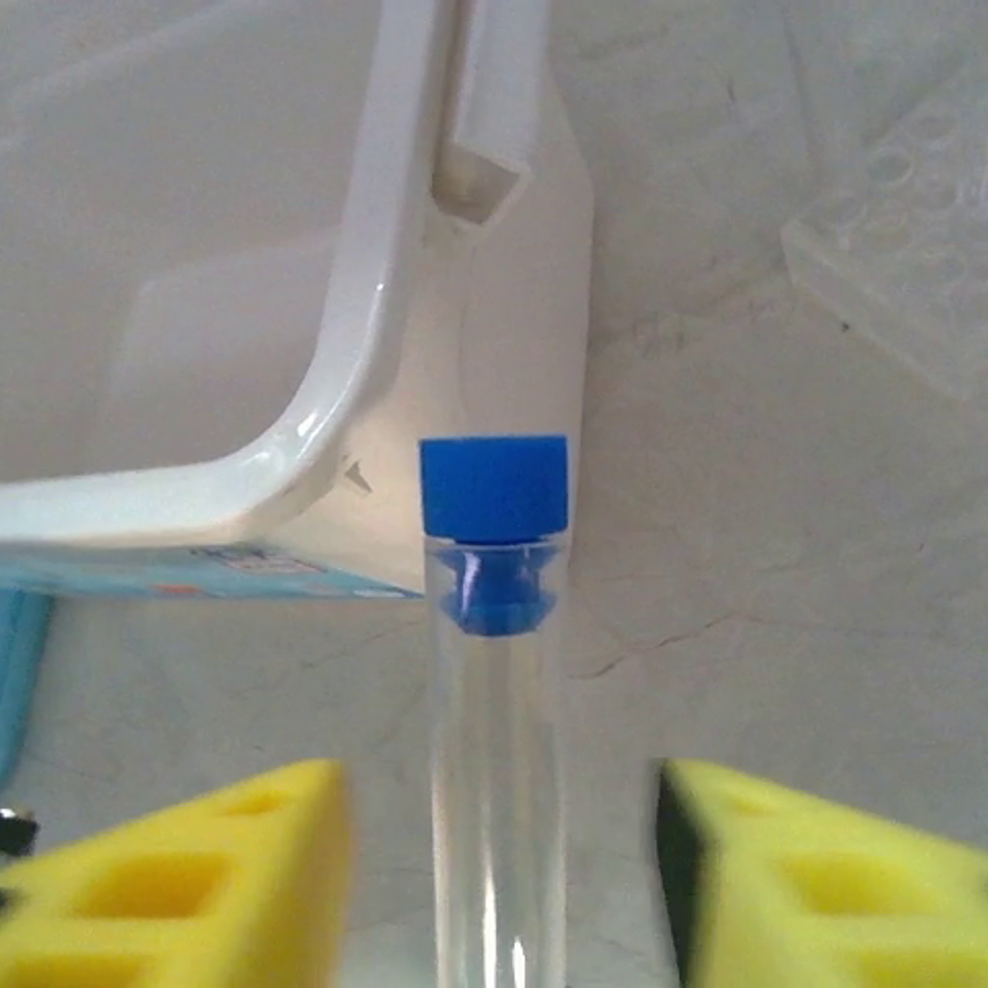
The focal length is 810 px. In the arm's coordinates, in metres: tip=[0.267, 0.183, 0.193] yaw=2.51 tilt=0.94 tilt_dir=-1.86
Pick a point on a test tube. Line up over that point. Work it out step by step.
Test tube: at (495, 492)
Spot straight below the gripper: (752, 828)
Gap right in the image ≈ 0.011 m, after correcting for the viewing angle (in raw pixels, the point is left of the landing spot)
Gap up in the image ≈ 0.026 m
Image right, in the arm's axes = (cos(yaw), sin(yaw)) = (cos(2.51), sin(2.51)) = (-0.807, 0.590)
Image up, in the arm's axes = (-sin(yaw), cos(yaw)) = (-0.590, -0.807)
Move = gap right × image right + gap up × image up = 0.011 × (-0.807, 0.590) + 0.026 × (-0.590, -0.807) = (-0.024, -0.014) m
New position = tip + move = (0.267, 0.183) + (-0.024, -0.014) = (0.243, 0.169) m
Length of the move = √((-0.024)² + (-0.014)²) = 0.028 m
Lined up before the move (within 0.02 m)? 0.028 ≥ 0.02, so no
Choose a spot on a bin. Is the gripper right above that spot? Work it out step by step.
Bin: at (190, 256)
Spot straight below the gripper: (752, 828)
Gap right in the image ≈ -0.251 m
Gap up in the image ≈ 0.289 m
Image right, in the arm's axes = (cos(yaw), sin(yaw)) = (cos(2.51), sin(2.51)) = (-0.807, 0.590)
Image up, in the arm's axes = (-sin(yaw), cos(yaw)) = (-0.590, -0.807)
Move = gap right × image right + gap up × image up = -0.251 × (-0.807, 0.590) + 0.289 × (-0.590, -0.807) = (0.032, -0.381) m
New position = tip + move = (0.267, 0.183) + (0.032, -0.381) = (0.299, -0.198) m
Length of the move = √(0.032² + (-0.381)²) = 0.382 m
Lined up (within 0.02 m)? 0.382 ≥ 0.02, so no
